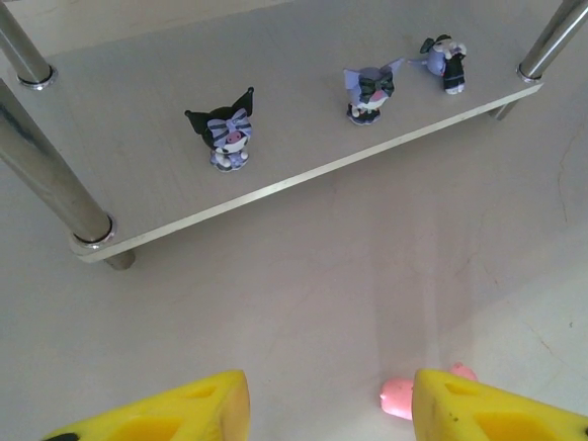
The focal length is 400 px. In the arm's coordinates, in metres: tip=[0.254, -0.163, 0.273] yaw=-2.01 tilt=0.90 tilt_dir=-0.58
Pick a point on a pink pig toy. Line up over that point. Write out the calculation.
Pink pig toy: at (397, 391)
Going straight down, the gripper lands at: (277, 418)
Gap right in the image ≈ 0.095 m
Gap up in the image ≈ 0.019 m
Image right, in the arm's axes = (cos(yaw), sin(yaw)) = (cos(-2.01), sin(-2.01)) = (-0.425, -0.905)
Image up, in the arm's axes = (-sin(yaw), cos(yaw)) = (0.905, -0.425)
Move = gap right * image right + gap up * image up = 0.095 * (-0.425, -0.905) + 0.019 * (0.905, -0.425) = (-0.023, -0.094) m
Target = tip + move = (0.254, -0.163) + (-0.023, -0.094) = (0.231, -0.257) m
Distance to move = sqrt((-0.023)^2 + (-0.094)^2) = 0.097 m
Lined up before moving (within 0.02 m)? 0.097 >= 0.02, so no
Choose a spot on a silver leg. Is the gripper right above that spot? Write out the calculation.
Silver leg: at (27, 152)
Going straight down, the gripper lands at: (277, 418)
Gap right in the image ≈ -0.139 m
Gap up in the image ≈ 0.119 m
Image right, in the arm's axes = (cos(yaw), sin(yaw)) = (cos(-2.01), sin(-2.01)) = (-0.425, -0.905)
Image up, in the arm's axes = (-sin(yaw), cos(yaw)) = (0.905, -0.425)
Move = gap right * image right + gap up * image up = -0.139 * (-0.425, -0.905) + 0.119 * (0.905, -0.425) = (0.167, 0.075) m
Target = tip + move = (0.254, -0.163) + (0.167, 0.075) = (0.421, -0.088) m
Distance to move = sqrt(0.167^2 + 0.075^2) = 0.183 m
Lined up (within 0.02 m)? 0.183 >= 0.02, so no
